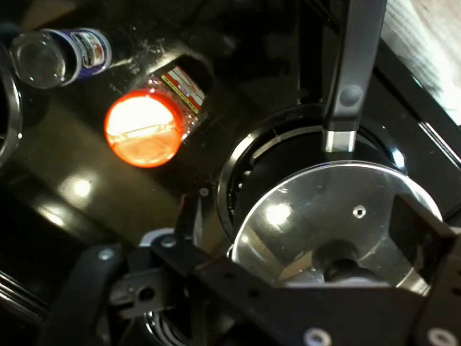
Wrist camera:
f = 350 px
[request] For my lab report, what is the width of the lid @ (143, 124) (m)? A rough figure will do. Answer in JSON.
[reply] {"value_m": 0.06}
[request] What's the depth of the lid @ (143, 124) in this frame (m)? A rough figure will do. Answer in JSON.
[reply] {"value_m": 0.25}
